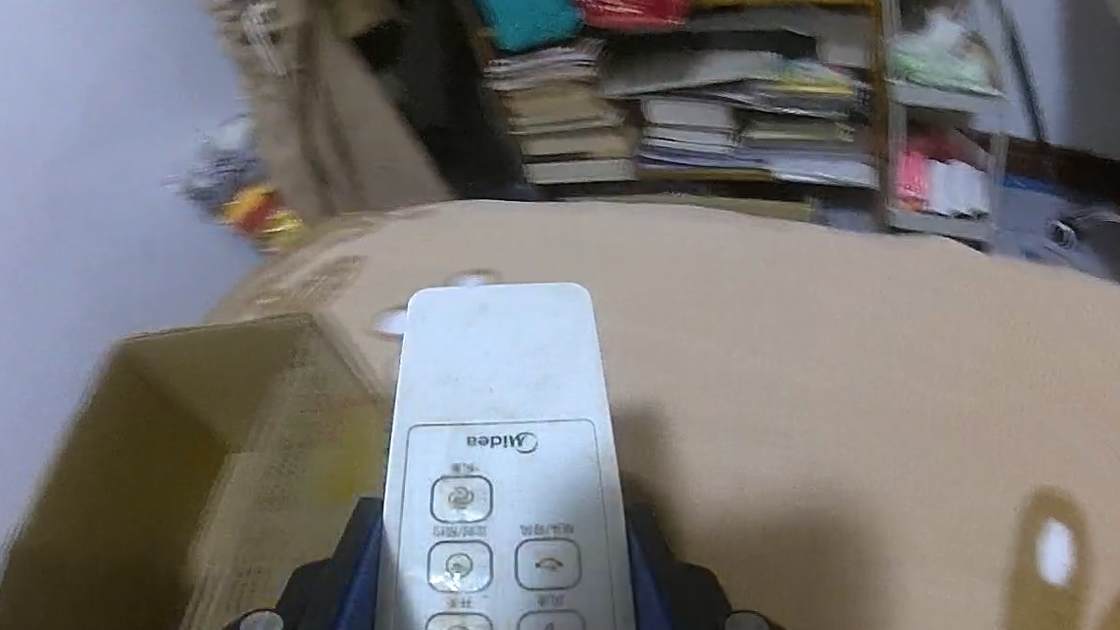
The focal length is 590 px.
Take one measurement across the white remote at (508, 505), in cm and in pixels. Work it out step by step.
Real size ≈ 5.0 cm
Edges: (384, 513), (621, 499)
Size in pixels = √((621 - 384)² + (513 - 499)²) = 237 px
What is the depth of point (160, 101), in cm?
99.2
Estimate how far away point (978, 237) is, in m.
0.714
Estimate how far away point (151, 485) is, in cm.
26.7
